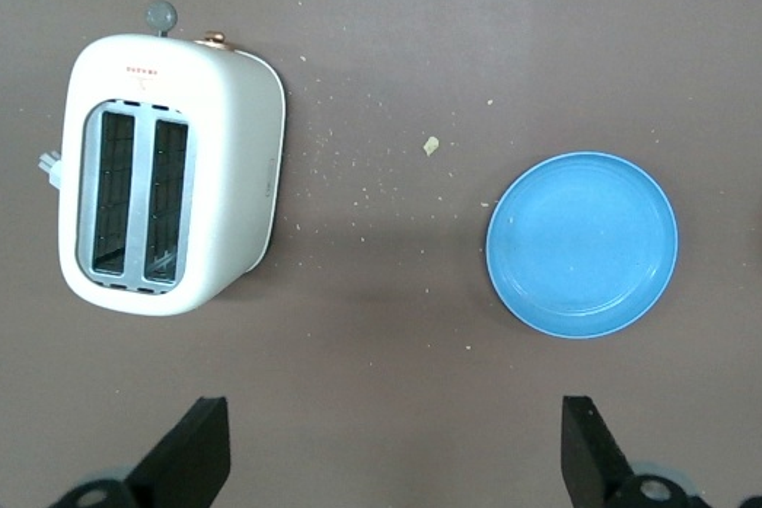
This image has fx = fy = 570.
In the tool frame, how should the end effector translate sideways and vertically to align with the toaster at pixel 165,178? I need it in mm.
Aligning the claw with the toaster at pixel 165,178 in the tool frame takes 212 millimetres to the left and 50 millimetres up.
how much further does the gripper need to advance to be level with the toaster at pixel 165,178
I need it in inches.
Close to 12.0 inches.
